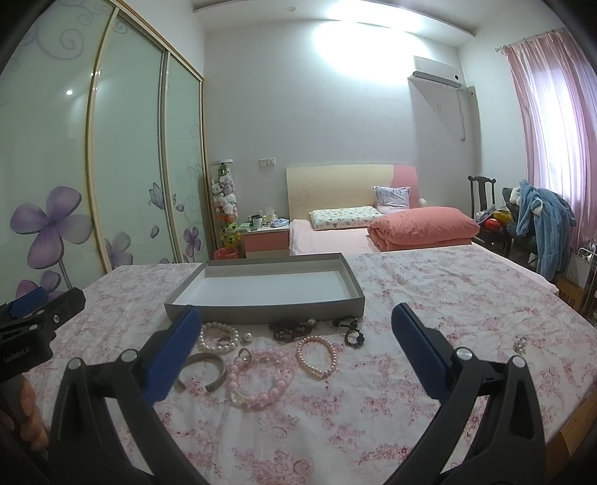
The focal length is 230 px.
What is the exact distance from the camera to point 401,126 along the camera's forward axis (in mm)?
2221

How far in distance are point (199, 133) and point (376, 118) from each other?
1962mm

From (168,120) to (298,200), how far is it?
151.1 centimetres

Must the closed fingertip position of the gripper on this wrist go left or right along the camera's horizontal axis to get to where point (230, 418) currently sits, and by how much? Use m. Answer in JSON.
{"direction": "left", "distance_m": 0.068}

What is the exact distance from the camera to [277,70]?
6.675ft

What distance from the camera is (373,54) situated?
1955 mm

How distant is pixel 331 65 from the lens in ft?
6.62

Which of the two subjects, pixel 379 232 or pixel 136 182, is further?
pixel 379 232

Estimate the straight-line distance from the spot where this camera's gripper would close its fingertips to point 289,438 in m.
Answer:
0.14

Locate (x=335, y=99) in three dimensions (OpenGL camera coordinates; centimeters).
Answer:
(41.9, 158.5, -214.5)

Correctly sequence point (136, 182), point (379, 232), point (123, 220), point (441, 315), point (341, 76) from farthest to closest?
point (341, 76) > point (379, 232) > point (136, 182) > point (123, 220) > point (441, 315)

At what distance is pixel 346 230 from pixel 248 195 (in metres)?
1.13

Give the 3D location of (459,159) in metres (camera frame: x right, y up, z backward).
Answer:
(2.129, 1.097, -2.314)

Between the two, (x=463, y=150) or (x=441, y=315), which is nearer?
(x=441, y=315)

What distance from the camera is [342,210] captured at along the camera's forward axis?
2.27 metres

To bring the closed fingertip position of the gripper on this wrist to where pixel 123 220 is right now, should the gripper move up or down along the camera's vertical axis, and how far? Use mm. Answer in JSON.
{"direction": "up", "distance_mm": 167}

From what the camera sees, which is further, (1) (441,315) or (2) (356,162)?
(2) (356,162)

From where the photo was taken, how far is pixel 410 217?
1.34m

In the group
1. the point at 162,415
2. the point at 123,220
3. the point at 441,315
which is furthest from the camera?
the point at 123,220

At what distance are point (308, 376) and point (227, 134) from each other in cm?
252.4

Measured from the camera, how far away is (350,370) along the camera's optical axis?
23.1 cm

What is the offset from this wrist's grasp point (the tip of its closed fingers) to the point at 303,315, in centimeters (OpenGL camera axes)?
(0.8, -6.9, -19.8)

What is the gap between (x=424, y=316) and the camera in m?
0.30

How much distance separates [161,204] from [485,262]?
185.7 cm

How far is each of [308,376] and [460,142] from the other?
331.2 centimetres

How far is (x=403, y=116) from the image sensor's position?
2190 millimetres

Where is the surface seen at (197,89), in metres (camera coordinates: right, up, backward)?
(-1.097, 1.691, -1.930)
